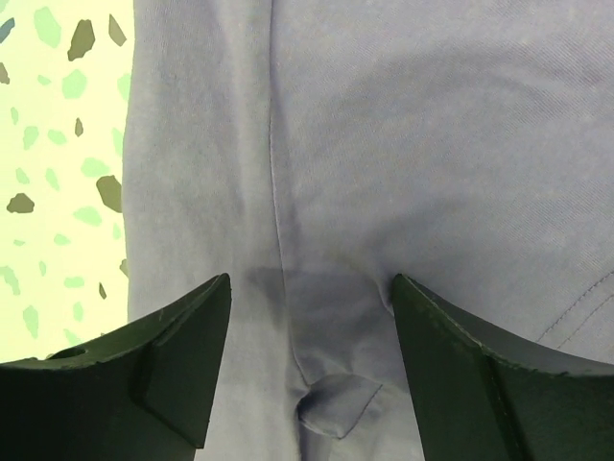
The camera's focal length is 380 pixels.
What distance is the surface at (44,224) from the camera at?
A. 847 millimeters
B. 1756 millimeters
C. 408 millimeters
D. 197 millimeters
D.
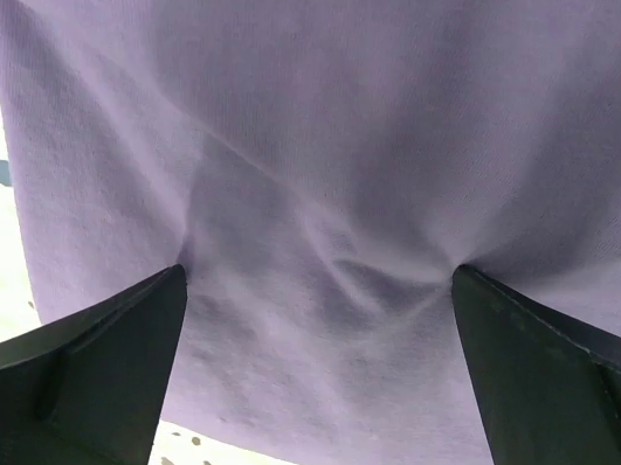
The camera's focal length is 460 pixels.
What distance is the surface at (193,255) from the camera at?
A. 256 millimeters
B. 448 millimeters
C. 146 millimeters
C.
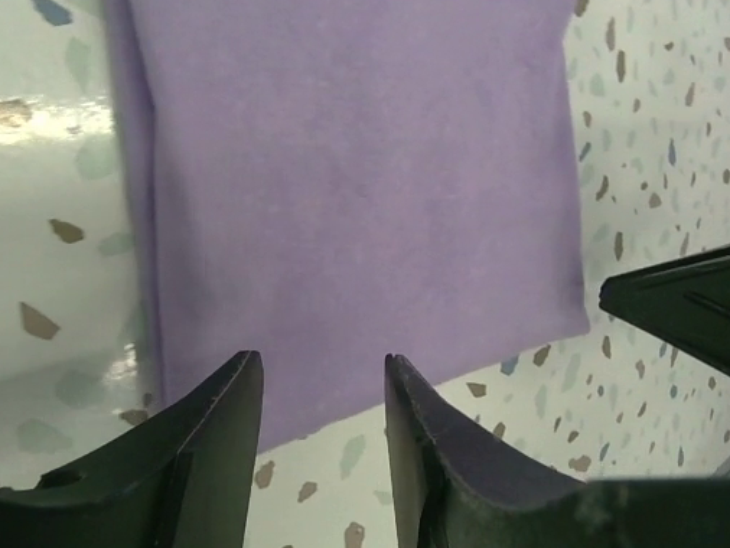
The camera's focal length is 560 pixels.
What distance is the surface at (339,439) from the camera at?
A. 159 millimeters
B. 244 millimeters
B.
